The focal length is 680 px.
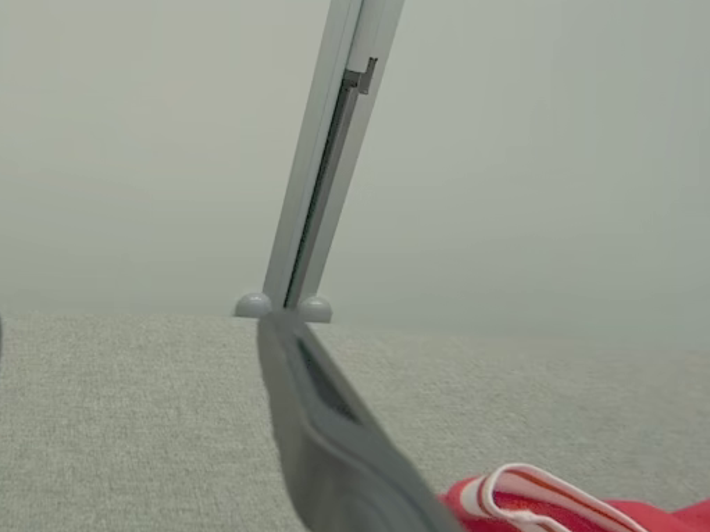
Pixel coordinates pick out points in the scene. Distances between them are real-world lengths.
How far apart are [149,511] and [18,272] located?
48.1cm

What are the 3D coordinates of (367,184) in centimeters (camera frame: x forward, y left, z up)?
(75.2, -1.0, 8.6)

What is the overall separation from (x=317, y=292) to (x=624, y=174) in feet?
1.155

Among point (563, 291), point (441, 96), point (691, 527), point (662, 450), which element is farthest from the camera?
point (563, 291)

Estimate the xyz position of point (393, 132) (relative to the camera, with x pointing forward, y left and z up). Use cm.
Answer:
(73.4, -3.6, 13.6)

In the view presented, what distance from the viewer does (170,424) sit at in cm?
31.1

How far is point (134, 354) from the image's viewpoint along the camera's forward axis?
1.202ft

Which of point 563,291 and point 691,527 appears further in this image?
point 563,291

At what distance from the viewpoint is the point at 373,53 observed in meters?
0.690

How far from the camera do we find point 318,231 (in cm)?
76.0

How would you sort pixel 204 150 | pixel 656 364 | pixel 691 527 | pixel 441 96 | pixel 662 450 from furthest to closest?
pixel 441 96 > pixel 204 150 > pixel 656 364 > pixel 662 450 > pixel 691 527

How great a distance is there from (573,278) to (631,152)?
0.153 meters

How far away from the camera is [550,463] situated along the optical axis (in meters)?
0.372

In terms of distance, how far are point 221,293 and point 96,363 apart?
0.401 metres

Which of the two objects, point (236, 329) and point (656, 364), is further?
point (656, 364)

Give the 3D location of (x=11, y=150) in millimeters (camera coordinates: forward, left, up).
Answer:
(593, 322, 113)

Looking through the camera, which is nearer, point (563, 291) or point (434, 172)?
point (434, 172)

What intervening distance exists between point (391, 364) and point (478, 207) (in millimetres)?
404

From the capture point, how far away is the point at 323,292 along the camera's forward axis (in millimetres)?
799

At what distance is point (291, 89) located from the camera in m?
0.673

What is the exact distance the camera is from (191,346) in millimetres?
390

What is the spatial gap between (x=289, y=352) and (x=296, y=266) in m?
0.691

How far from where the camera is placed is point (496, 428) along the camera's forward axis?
392mm
